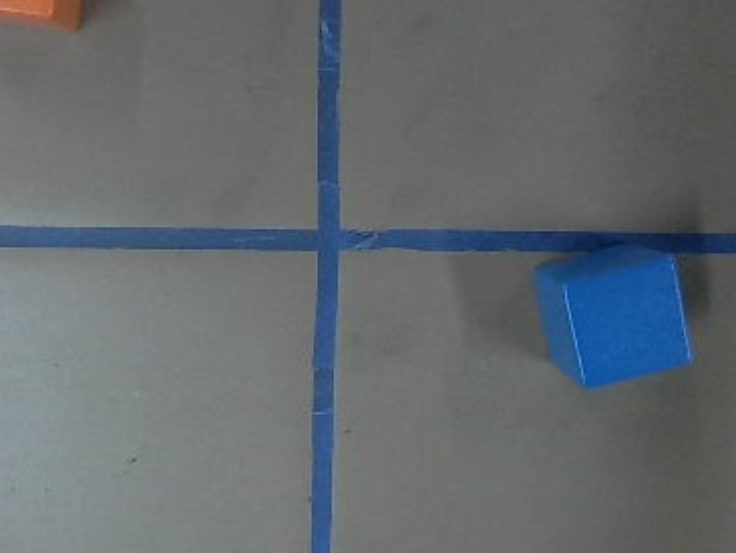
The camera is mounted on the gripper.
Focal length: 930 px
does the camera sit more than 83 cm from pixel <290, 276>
no
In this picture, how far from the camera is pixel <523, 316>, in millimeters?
Around 456 mm.
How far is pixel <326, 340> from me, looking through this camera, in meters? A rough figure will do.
Estimated at 0.45 m.
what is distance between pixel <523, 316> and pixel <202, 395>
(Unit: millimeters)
Roughly 161 mm in a straight line.
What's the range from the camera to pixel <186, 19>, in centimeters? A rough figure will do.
I'd estimate 42 cm.
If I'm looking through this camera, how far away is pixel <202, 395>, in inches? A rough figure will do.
Roughly 18 in from the viewpoint.
